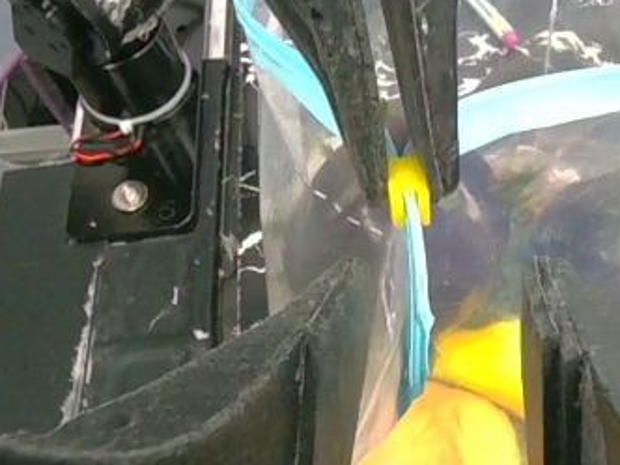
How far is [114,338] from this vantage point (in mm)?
451

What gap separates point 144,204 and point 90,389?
0.104m

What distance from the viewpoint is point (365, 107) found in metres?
0.148

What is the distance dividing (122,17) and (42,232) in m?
0.139

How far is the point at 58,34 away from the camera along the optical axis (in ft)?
1.360

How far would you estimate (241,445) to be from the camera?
0.077 metres

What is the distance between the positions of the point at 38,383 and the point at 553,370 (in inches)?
15.14

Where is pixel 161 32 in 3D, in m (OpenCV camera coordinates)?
(-0.078, -0.109, 0.462)

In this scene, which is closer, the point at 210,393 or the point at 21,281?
the point at 210,393

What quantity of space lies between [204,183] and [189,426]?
0.417 meters

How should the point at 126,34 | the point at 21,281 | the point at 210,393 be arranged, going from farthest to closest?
the point at 21,281, the point at 126,34, the point at 210,393

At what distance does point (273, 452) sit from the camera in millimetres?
88

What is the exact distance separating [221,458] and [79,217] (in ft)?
1.420

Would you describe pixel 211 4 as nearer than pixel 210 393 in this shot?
No

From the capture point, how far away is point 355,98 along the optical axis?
0.147 meters

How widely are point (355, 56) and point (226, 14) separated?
434mm

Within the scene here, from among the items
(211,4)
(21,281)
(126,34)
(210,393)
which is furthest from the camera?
(211,4)

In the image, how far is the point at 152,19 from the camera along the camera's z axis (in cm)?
43.4

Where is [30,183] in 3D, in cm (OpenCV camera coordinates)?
(-15.6, -2.9, 50.8)

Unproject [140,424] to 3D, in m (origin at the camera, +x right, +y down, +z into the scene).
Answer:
(-0.014, 0.017, 0.078)

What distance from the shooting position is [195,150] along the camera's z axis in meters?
0.496

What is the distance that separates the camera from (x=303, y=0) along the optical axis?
136 mm
